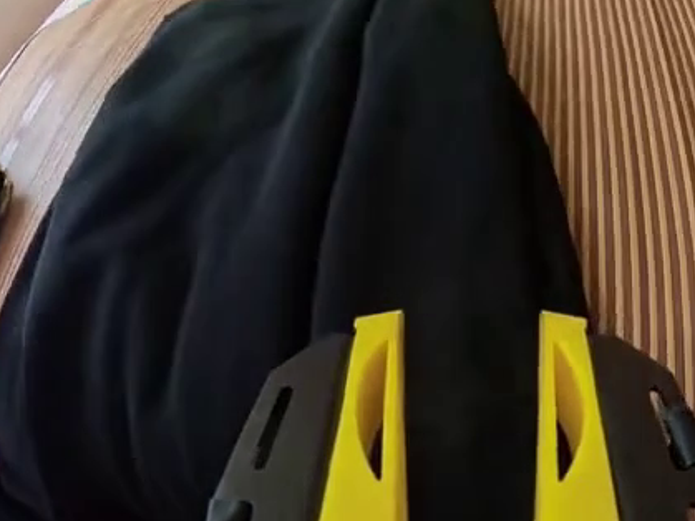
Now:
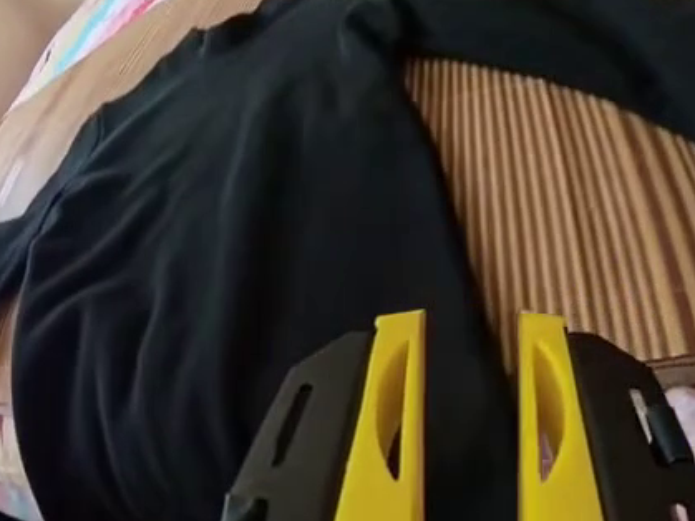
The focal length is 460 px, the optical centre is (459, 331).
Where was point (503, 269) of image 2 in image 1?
[625, 315]
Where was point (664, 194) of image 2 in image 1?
out of view
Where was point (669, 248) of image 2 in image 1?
out of view
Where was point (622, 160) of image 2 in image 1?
out of view
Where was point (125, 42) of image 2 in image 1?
out of view
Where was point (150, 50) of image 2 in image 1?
out of view
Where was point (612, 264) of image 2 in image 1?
out of view
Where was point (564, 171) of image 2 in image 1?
out of view
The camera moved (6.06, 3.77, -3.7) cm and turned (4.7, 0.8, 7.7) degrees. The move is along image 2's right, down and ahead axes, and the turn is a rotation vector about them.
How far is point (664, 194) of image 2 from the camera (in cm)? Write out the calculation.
In image 1: out of view, so can't triangulate
Depth by eye ≈ 27.9 cm
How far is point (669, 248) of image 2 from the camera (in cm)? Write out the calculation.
In image 1: out of view, so can't triangulate
Depth by eye ≈ 26.3 cm
